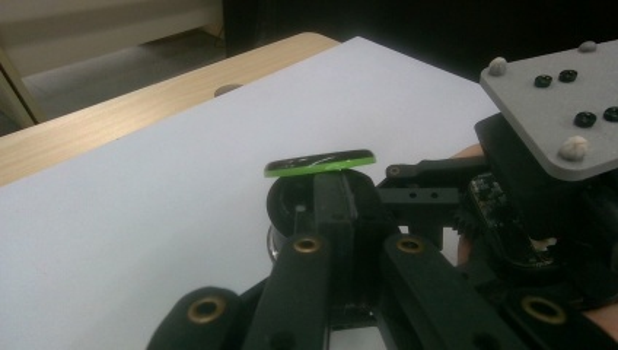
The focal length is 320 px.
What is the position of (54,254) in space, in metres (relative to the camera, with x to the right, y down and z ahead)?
(-0.169, 0.053, 0.209)

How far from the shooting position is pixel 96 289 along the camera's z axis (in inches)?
7.67

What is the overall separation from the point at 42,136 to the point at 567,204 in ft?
1.380

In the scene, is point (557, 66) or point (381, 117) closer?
point (557, 66)

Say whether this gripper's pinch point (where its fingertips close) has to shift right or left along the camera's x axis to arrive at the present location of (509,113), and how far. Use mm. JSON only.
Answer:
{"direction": "right", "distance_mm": 52}

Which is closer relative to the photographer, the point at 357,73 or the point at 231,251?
the point at 231,251

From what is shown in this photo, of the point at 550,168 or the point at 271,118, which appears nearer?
the point at 550,168

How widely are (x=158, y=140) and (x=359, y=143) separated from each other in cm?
19.6

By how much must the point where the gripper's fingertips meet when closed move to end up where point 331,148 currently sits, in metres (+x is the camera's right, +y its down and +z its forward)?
(0.013, -0.035, 0.201)

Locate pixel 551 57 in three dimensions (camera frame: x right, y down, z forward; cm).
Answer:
(8.3, -4.0, 10.8)

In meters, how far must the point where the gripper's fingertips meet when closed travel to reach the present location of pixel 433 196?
0.064

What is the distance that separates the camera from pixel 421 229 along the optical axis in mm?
161

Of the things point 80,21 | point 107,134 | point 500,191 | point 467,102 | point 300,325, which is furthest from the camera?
point 80,21

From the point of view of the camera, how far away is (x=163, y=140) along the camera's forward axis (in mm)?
299

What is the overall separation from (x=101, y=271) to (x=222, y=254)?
0.250ft

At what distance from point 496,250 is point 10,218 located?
0.995 feet

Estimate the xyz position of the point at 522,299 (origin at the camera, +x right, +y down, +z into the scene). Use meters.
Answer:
(0.039, 0.023, 0.058)

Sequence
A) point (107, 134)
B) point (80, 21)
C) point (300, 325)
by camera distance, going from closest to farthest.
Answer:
point (300, 325), point (107, 134), point (80, 21)

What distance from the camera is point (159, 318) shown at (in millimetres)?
186

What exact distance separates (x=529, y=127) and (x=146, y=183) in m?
0.262

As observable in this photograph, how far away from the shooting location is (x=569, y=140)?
0.076m

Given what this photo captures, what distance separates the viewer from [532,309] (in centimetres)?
5.7

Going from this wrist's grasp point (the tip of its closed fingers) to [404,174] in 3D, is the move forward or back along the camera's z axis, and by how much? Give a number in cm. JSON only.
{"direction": "forward", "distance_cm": 5.2}

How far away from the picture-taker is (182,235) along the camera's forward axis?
22.8 cm

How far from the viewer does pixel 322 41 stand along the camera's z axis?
1.816 ft

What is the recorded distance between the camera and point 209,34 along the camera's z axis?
6.644ft

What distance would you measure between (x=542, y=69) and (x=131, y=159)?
29.2 centimetres
